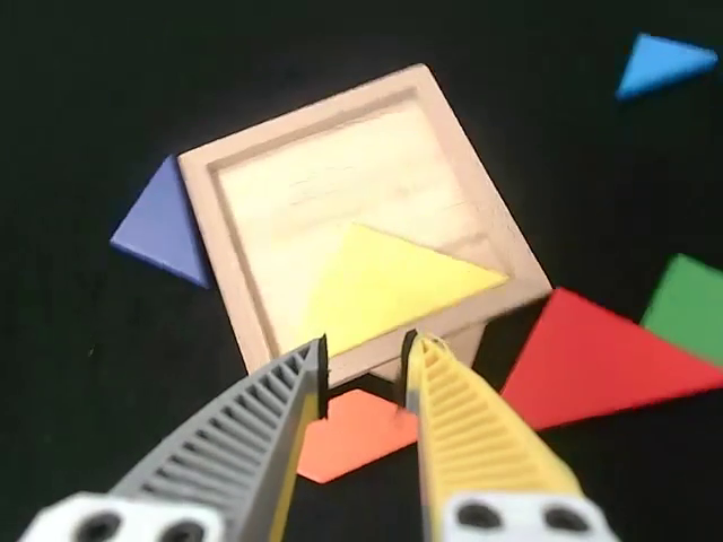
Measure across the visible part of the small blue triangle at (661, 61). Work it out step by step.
Actual size ≈ 2.3 cm
Edges: (653, 37), (669, 84)
Size in the image = √((669 - 653)² + (84 - 37)²) = 50 px
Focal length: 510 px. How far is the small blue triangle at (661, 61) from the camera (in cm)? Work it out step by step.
Distance = focal length × actual size / size in the image = 510 × 2.3 / 50 = 23.5 cm
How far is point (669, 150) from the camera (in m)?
0.22
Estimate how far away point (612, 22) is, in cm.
24.9
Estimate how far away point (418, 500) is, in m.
0.18
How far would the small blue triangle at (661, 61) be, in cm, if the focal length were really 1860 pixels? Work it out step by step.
Distance = focal length × actual size / size in the image = 1860 × 2.3 / 50 = 85.6 cm
